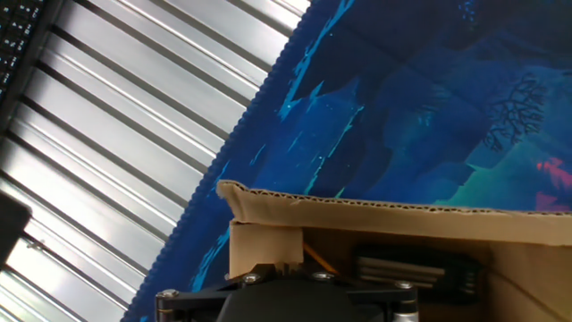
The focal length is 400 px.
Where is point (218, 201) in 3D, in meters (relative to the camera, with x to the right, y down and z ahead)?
(-0.071, 0.035, 0.402)

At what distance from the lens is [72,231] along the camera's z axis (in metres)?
0.417

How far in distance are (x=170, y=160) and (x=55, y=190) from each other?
0.126 metres

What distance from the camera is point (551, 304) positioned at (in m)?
0.266

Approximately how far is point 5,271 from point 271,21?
1.244 feet

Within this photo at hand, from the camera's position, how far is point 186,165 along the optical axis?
40.6cm

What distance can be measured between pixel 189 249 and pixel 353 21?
0.275 m

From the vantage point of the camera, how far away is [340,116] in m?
0.392

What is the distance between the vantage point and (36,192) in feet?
1.384

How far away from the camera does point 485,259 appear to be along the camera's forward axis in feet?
1.179

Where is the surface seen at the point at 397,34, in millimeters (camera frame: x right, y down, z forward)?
(103, -127, 388)

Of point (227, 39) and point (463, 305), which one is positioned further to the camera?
point (227, 39)

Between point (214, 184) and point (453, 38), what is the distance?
0.269 metres

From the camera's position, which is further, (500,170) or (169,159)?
(169,159)

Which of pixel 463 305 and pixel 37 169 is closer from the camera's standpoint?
pixel 463 305

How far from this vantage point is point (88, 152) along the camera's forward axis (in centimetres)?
41.7

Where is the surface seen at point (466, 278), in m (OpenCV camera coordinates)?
(0.155, 0.098, 0.355)

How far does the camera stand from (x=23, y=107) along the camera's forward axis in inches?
16.70

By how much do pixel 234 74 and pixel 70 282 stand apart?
27.1 centimetres

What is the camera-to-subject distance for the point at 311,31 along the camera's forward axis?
0.396 meters

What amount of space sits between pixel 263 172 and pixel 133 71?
0.554ft
